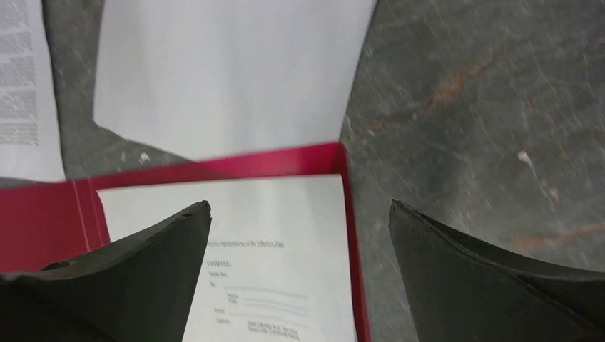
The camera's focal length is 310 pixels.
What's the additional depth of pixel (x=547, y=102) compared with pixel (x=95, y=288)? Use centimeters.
9.6
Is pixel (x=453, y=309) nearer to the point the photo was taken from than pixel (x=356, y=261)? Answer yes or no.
Yes
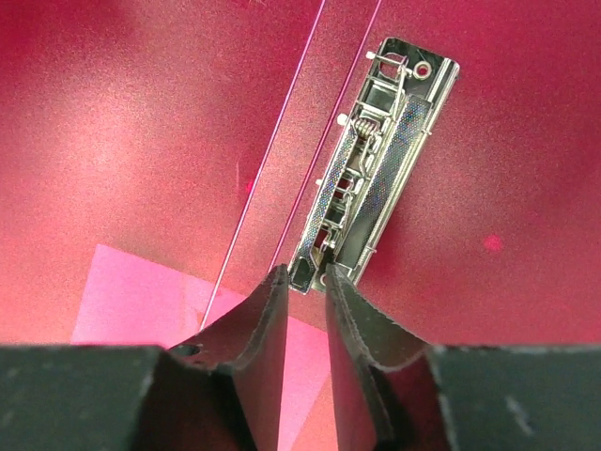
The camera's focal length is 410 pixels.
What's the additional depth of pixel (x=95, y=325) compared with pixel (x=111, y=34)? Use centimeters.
3.5
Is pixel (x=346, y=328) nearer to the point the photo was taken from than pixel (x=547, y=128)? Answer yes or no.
Yes
